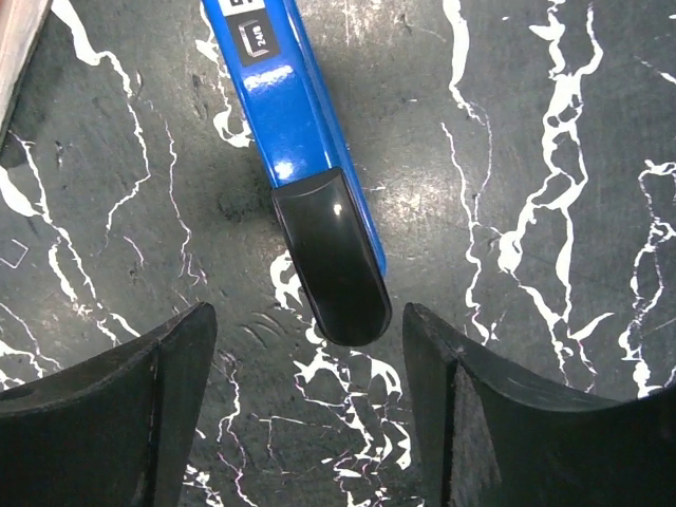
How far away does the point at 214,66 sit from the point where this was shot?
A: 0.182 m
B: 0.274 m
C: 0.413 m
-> A
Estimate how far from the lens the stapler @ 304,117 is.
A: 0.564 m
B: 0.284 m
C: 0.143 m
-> C
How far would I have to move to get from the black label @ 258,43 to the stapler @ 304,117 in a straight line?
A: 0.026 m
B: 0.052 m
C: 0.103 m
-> A
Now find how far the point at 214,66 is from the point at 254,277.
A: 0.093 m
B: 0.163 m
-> A
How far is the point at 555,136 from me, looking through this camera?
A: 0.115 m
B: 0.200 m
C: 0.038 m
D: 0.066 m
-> B
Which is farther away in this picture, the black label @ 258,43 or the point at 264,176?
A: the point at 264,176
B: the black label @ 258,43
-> A
